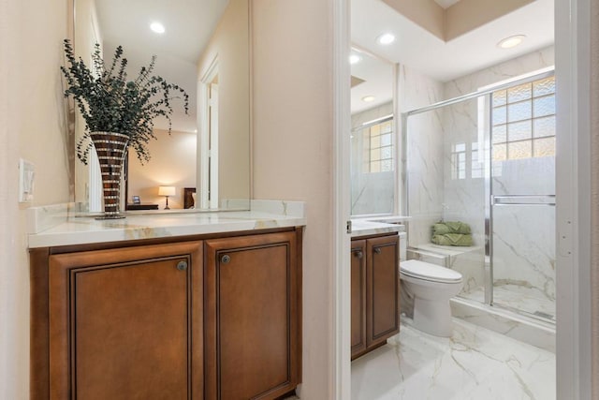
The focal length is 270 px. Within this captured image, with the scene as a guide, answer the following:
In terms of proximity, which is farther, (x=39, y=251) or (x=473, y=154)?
(x=473, y=154)

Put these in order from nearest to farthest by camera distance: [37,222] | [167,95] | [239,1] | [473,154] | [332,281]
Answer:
[37,222] < [332,281] < [167,95] < [239,1] < [473,154]

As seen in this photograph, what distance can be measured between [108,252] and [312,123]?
3.21 feet

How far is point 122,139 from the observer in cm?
125

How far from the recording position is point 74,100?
130 cm

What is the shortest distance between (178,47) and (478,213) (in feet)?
10.3

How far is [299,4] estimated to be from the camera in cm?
139

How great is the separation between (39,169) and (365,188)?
2.56 meters

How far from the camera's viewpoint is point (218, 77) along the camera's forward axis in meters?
1.77

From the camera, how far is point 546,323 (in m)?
1.99

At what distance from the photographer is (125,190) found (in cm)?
147

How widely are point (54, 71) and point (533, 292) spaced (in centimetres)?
371

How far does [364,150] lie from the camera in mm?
2996

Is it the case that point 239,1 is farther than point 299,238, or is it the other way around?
point 239,1

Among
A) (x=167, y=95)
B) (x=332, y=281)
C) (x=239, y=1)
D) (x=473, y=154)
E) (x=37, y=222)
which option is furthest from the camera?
(x=473, y=154)

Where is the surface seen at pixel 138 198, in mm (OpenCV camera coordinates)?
(-904, -10, 1516)

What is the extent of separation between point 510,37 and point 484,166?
1199 mm

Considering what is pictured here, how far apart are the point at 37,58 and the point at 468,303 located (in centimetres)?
313

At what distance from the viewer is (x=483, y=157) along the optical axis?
9.58 ft

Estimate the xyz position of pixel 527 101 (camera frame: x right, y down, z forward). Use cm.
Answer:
(229, -99, 272)

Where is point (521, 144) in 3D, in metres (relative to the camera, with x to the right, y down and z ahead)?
(2.28, -0.57, 2.77)

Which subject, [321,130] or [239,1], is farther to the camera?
[239,1]

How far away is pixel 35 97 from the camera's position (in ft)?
2.60
